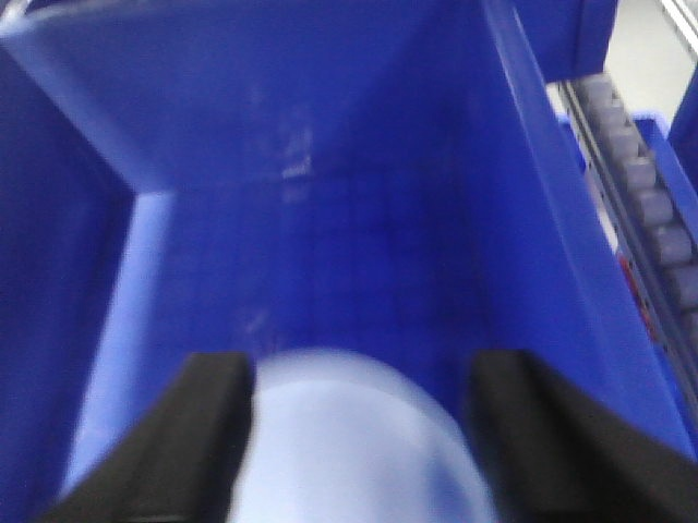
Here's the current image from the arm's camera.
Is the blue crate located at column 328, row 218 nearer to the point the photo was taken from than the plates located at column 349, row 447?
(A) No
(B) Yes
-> (A) No
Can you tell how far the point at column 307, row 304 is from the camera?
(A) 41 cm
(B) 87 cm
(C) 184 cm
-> (A) 41 cm
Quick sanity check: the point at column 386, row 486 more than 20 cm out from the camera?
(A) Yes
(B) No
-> (A) Yes
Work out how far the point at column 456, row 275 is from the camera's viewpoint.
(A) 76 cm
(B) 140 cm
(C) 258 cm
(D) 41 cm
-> (D) 41 cm
